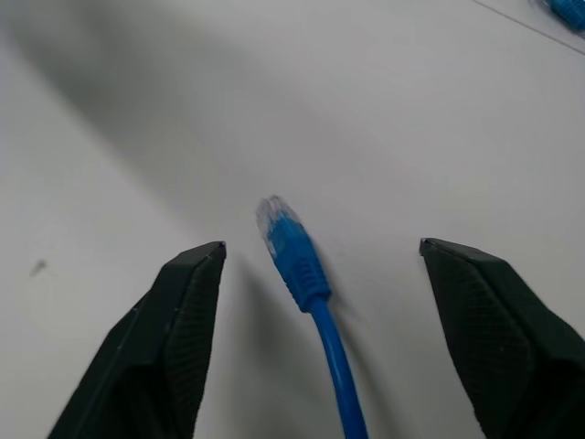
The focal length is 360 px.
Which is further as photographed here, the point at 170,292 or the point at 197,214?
the point at 197,214

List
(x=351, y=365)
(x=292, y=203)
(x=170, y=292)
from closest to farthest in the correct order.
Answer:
(x=170, y=292)
(x=351, y=365)
(x=292, y=203)

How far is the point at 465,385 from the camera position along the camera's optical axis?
7.6 cm

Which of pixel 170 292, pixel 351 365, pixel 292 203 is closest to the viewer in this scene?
pixel 170 292

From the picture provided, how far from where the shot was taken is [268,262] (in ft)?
0.40

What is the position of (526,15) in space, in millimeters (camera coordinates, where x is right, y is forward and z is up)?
(126, 188, 108)

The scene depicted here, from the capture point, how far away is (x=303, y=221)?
5.02 inches

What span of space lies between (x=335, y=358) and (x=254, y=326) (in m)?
0.03

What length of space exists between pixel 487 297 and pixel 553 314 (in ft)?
0.03

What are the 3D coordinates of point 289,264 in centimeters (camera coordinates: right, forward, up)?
(0.0, 11.0, -1.4)

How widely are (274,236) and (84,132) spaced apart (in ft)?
0.33

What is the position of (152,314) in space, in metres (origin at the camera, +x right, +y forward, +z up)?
(-0.024, 0.064, -0.017)

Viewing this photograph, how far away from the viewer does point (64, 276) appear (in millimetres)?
122

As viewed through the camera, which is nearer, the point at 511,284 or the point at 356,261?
the point at 511,284

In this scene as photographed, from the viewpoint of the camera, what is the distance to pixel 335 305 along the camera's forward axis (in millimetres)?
112

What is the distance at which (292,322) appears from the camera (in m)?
0.11

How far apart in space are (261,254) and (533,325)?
0.08 m

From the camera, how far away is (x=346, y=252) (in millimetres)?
121

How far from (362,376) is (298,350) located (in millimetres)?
19

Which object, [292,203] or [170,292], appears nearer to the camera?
[170,292]

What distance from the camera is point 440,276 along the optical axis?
0.09m

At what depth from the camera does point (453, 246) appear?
0.298ft

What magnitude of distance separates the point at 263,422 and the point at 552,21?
0.763 ft
